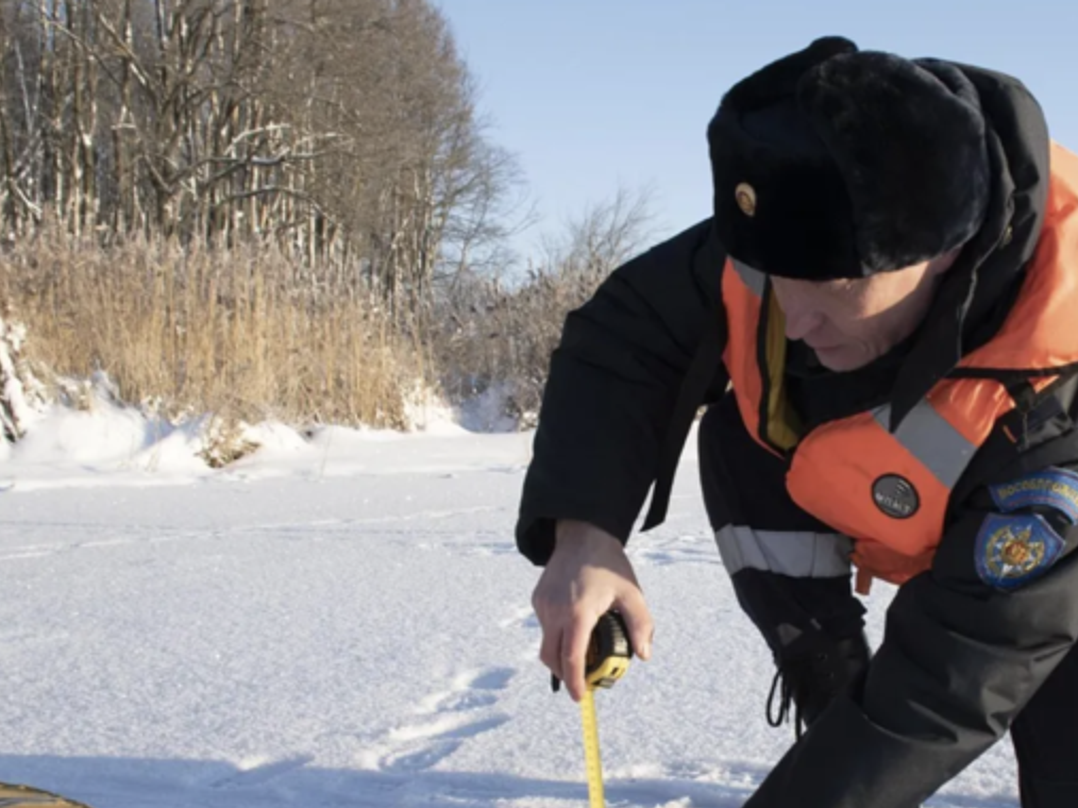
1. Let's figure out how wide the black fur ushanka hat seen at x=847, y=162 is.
around 0.24 meters
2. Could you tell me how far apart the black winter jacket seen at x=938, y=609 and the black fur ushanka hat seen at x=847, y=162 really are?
around 0.42 meters
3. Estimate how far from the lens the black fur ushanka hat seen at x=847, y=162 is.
around 1.37 meters
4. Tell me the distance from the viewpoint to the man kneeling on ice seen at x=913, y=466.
around 1.57 meters
